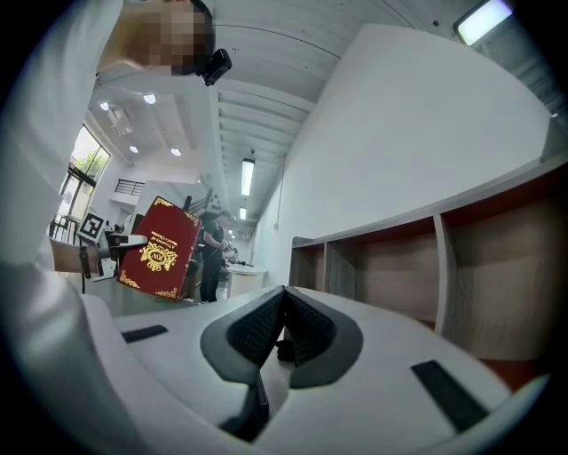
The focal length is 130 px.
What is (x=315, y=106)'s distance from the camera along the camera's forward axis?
1121 mm

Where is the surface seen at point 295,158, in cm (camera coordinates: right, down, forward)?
(13.1, -82.3, 159.4)

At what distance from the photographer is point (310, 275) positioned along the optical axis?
70.4 centimetres

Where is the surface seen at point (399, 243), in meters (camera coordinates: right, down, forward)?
(0.306, 0.054, 0.289)

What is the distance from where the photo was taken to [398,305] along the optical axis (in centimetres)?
24.6

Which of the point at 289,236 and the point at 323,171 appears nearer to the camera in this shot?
the point at 323,171

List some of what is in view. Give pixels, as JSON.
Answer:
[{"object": "red book", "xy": [159, 248]}]

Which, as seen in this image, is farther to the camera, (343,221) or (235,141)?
(235,141)

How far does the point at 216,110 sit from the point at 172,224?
1.918m

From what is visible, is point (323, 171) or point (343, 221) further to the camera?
point (323, 171)

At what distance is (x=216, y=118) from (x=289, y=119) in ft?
3.365

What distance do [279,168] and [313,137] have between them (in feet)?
5.299

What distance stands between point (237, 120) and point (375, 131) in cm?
192.8

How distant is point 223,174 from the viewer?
288.0cm

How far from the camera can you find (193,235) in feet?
1.256

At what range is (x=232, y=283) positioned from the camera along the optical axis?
1460 millimetres

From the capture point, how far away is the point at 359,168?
50.6cm

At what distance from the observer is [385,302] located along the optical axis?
0.938ft
